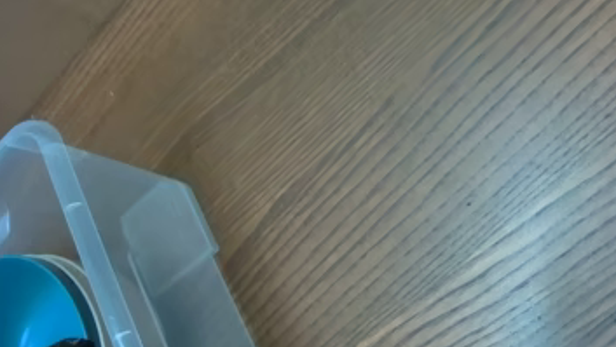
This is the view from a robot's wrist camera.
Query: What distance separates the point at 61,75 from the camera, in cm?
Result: Maybe 56.3 cm.
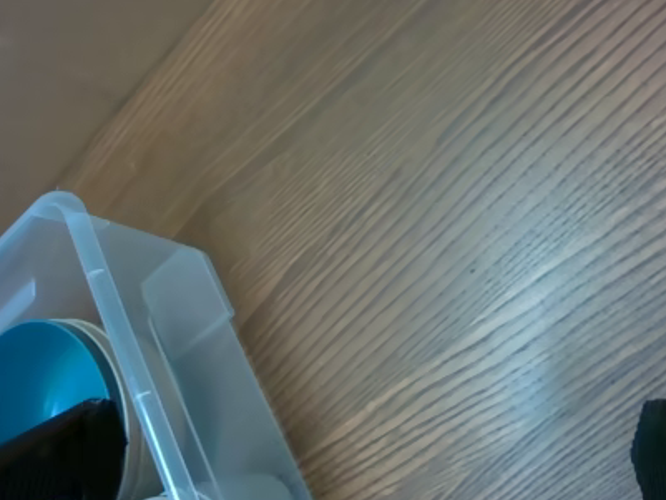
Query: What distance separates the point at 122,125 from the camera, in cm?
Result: Maybe 53.4 cm.
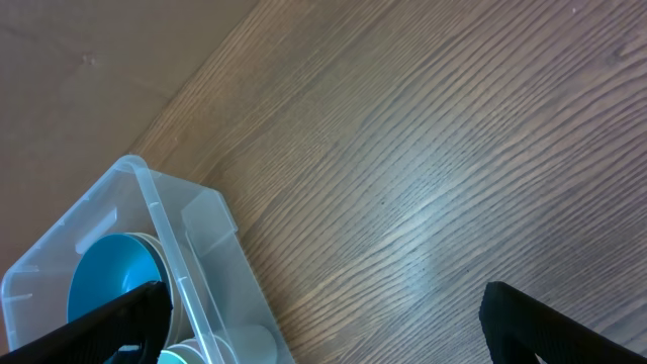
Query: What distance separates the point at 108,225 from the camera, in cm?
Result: Maybe 41.6 cm.
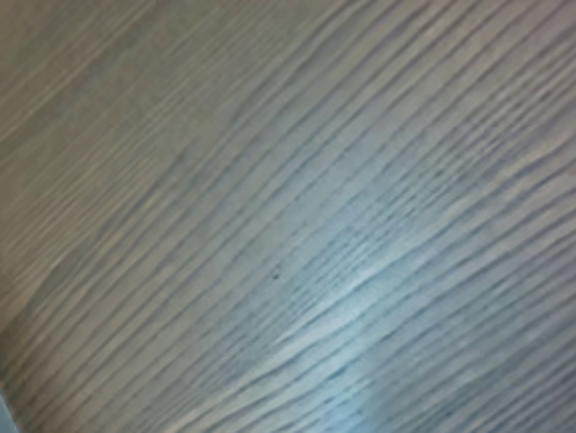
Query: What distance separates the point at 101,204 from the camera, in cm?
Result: Maybe 39.5 cm.
